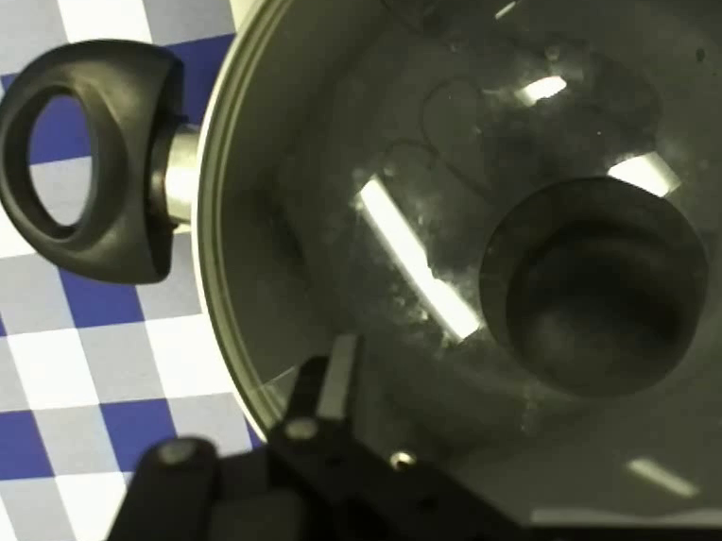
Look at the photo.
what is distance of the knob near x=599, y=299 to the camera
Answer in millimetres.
Looks like 158 mm.

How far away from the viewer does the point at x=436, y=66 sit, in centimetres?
Roughly 29.3 cm from the viewpoint.

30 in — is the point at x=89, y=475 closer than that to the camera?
yes

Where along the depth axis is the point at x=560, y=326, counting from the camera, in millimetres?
Roughly 160 mm from the viewpoint.

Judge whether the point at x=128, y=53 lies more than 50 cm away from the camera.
no

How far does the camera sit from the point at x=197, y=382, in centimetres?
It's roughly 37.5 cm from the lens.

